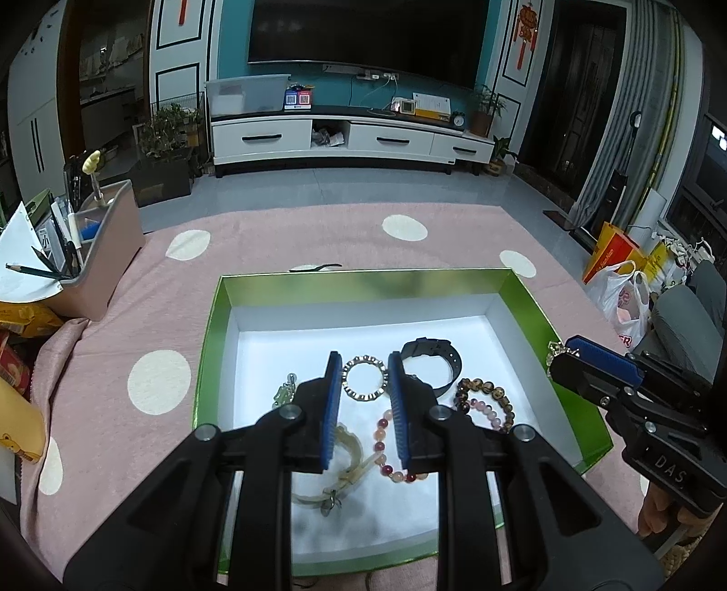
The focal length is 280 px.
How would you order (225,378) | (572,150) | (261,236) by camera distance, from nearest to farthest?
1. (225,378)
2. (261,236)
3. (572,150)

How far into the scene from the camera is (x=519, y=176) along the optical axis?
2.372 m

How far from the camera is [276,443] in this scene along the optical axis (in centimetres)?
6.5

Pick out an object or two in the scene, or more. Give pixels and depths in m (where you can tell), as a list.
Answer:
- gold ornament (555,349): 0.133 m
- round silver link bracelet (363,379)
- red-and-peach bead bracelet (386,448)
- green box (363,286): 0.234 m
- black watch (431,363): 0.251 m
- pink bin (109,254)

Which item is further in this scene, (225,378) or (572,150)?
(572,150)

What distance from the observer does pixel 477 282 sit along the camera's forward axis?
261mm

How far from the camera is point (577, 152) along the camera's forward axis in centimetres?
184.4

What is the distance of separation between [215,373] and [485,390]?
0.226 metres

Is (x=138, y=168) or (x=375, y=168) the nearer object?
(x=138, y=168)

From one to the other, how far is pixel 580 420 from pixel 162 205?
175.6 centimetres

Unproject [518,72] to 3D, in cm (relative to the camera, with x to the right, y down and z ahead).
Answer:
(135.9, -189.9, 160.5)

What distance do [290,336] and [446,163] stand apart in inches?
78.89

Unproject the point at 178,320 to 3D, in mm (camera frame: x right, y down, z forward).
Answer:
(-193, 33, 244)

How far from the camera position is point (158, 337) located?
224 mm

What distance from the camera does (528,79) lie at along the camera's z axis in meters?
1.662

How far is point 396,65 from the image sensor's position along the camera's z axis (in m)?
1.451

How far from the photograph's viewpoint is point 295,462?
0.065 meters

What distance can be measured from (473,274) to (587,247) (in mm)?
1938
